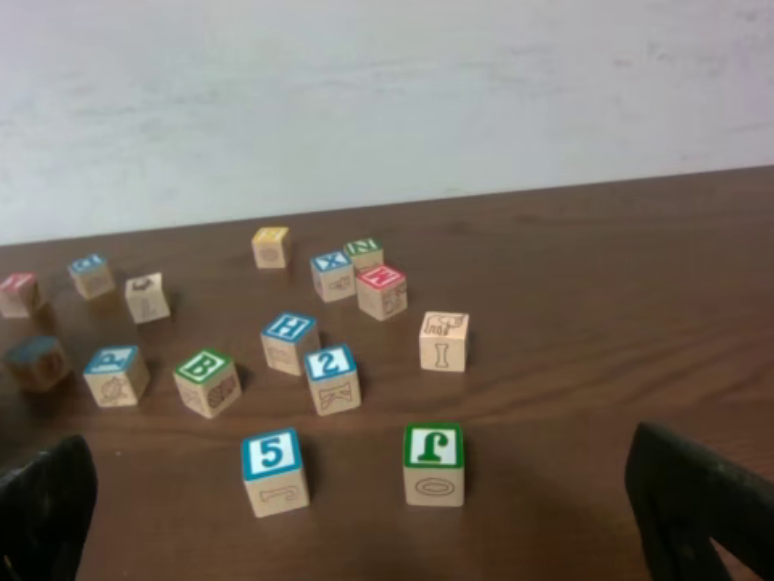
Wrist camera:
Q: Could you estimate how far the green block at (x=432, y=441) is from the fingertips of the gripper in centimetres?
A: 18.8 centimetres
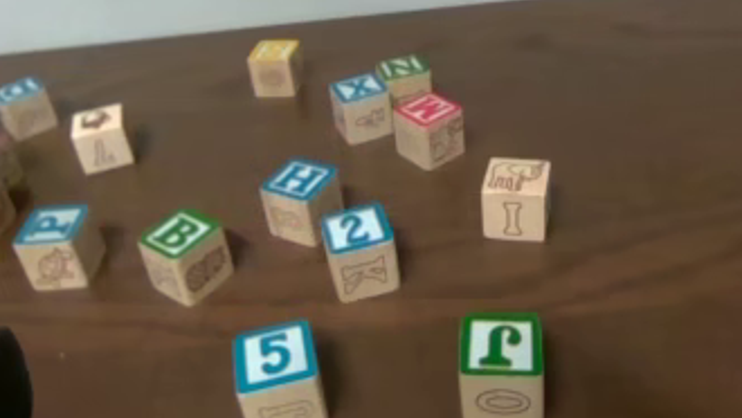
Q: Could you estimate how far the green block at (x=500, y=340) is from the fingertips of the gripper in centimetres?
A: 18.7 centimetres
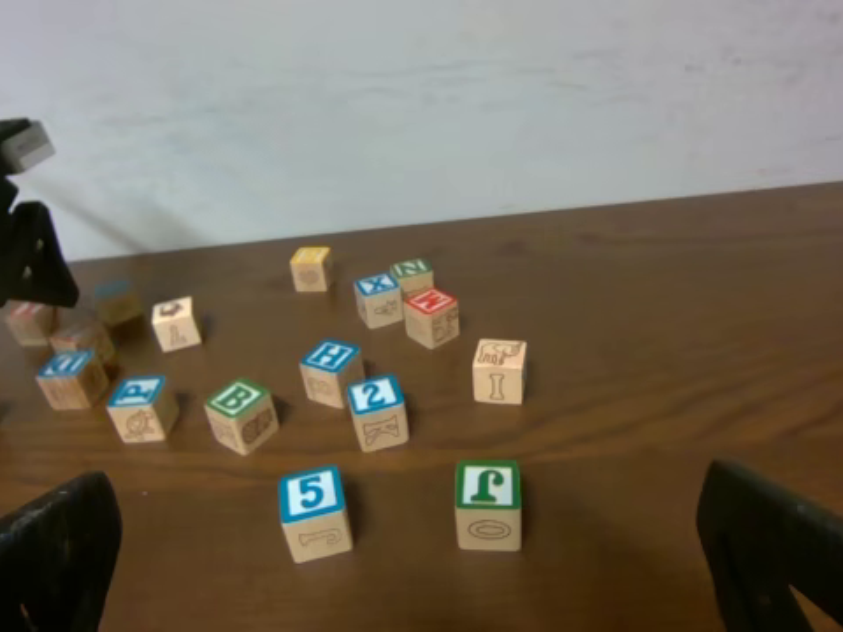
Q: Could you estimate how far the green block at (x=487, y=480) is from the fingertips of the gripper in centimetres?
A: 18.8 centimetres
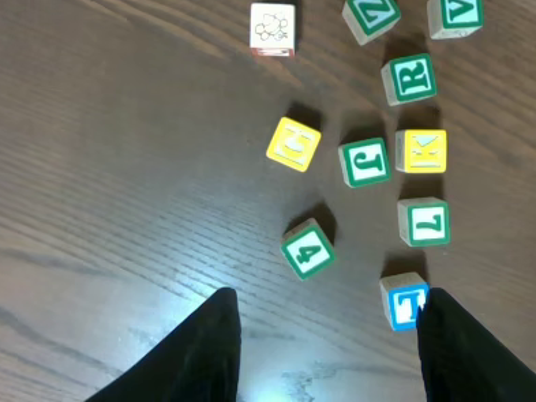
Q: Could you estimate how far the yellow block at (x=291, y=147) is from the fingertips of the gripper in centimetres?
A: 21.7 centimetres
